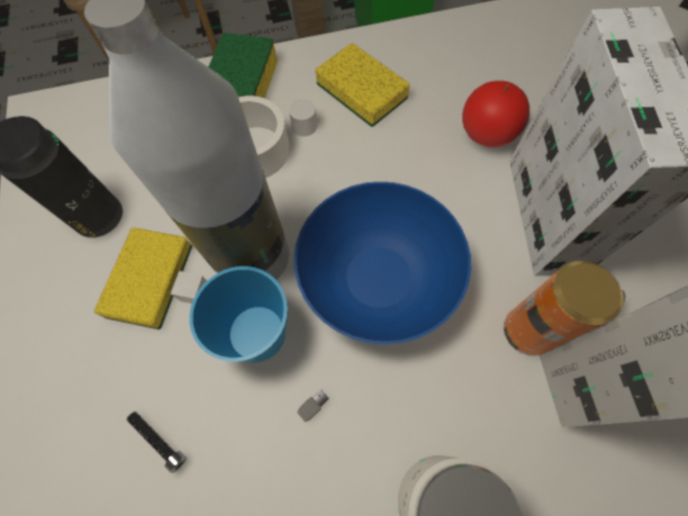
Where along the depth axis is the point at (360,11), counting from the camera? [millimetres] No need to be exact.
1852 millimeters
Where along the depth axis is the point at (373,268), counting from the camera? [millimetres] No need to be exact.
486 millimeters
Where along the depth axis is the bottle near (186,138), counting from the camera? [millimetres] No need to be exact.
260 millimeters
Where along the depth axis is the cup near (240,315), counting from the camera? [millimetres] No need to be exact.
468 millimeters
